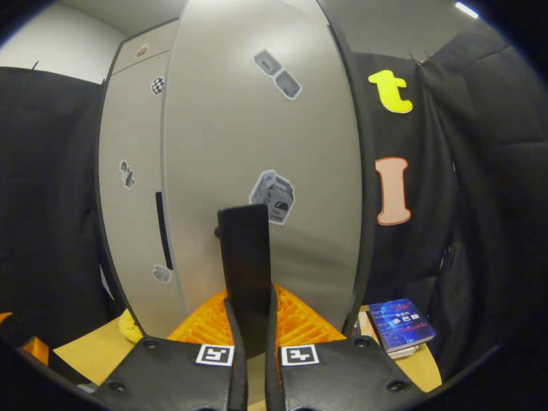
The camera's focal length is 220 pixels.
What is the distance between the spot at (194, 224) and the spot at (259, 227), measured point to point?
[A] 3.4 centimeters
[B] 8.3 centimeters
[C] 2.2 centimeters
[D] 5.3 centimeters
[D] 5.3 centimeters
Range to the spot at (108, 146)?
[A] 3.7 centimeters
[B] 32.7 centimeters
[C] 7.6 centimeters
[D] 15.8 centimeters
[B] 32.7 centimeters
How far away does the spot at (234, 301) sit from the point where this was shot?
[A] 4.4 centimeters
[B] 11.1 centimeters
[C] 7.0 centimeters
[B] 11.1 centimeters
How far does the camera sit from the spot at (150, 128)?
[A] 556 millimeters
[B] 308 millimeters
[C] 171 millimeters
[B] 308 millimeters
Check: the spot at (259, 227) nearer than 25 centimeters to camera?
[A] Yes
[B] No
[A] Yes
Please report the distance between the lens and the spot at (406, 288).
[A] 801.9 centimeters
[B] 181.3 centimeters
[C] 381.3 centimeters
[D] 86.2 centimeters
[D] 86.2 centimeters
